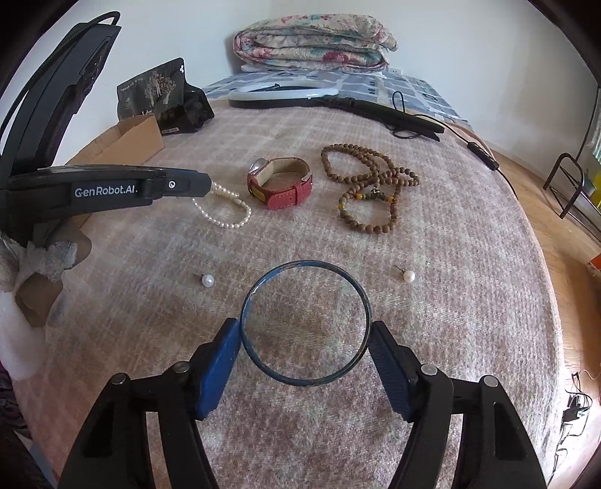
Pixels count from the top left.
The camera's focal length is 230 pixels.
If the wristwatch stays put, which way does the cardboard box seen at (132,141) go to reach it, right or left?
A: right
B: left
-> A: right
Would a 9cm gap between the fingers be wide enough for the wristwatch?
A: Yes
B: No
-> A: Yes
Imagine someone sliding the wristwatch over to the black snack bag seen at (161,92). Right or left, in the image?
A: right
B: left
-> B: left
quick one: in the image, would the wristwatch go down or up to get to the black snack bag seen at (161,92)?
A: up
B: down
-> A: up
